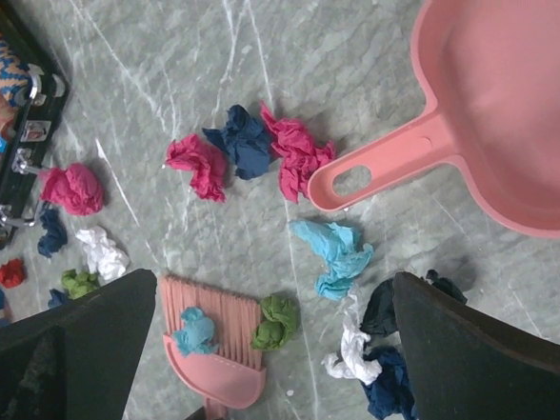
- Are the gripper fingertips closer than 20cm to the handle @ (399, 156)?
A: No
B: Yes
- B: Yes
- I need to know whether the pink dustpan @ (550, 76) is less than 10cm from the hand's fingertips.
A: No
B: Yes
- A: No
